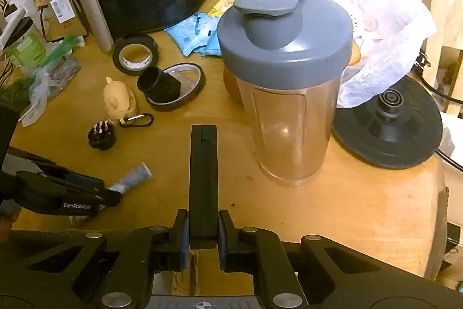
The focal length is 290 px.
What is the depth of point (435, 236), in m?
0.22
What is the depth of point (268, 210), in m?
0.29
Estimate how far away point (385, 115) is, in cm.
28.0
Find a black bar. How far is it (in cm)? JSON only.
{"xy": [203, 173], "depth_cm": 14.0}
